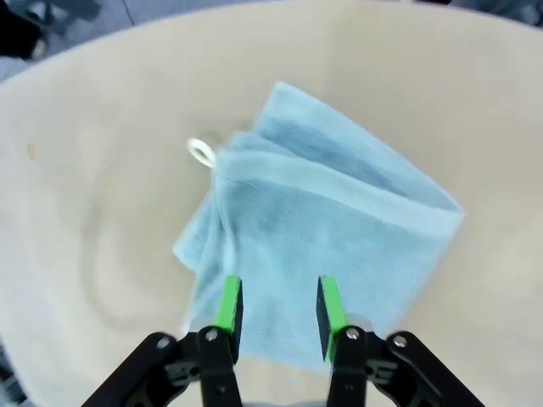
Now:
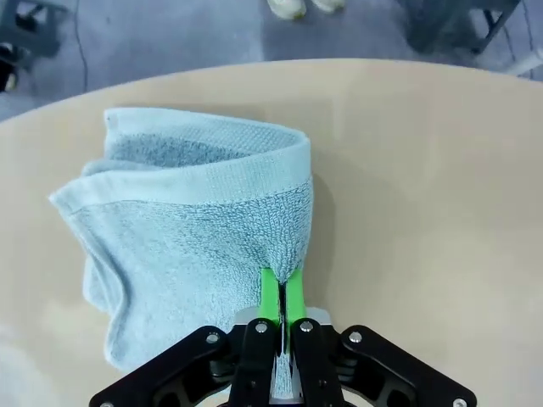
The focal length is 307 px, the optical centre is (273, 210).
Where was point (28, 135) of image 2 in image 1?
[286, 18]
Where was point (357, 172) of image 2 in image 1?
out of view
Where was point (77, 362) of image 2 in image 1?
hidden
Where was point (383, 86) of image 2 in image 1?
out of view
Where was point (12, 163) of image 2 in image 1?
[242, 52]
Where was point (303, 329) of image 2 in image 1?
on the gripper
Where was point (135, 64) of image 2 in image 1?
hidden
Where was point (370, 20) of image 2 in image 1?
out of view
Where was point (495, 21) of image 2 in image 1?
out of view
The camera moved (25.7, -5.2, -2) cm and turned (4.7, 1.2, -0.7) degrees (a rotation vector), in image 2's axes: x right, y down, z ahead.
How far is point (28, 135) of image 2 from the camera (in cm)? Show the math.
Same point in image 1: (286, 18)
Lens distortion: too large to triangulate
Depth ≈ 23.5 cm
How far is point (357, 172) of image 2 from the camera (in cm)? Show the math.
Same point in image 1: out of view, so can't triangulate
Depth ≈ 19.0 cm
